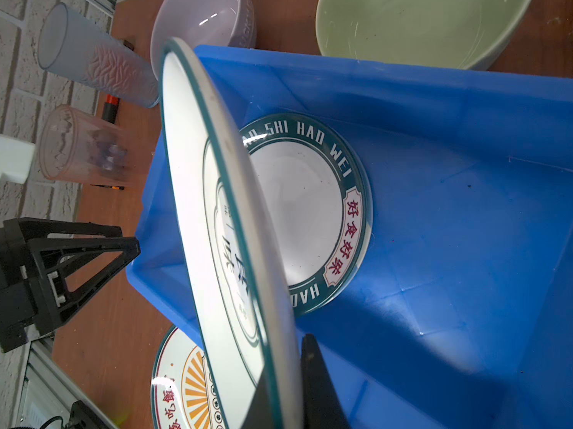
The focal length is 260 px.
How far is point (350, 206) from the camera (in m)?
0.237
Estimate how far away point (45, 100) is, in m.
0.532
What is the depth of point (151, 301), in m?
0.254
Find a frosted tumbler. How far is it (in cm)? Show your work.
Position in the image: (79, 53)
Edge pixels: (85, 84), (114, 39)
Size in the image = √((114 − 85)² + (84 − 39)²) = 54 px
Actual size ≈ 7.3 cm
Distance from the camera = focal length × actual size / size in the image = 260 × 7.3 / 54 = 35.1 cm
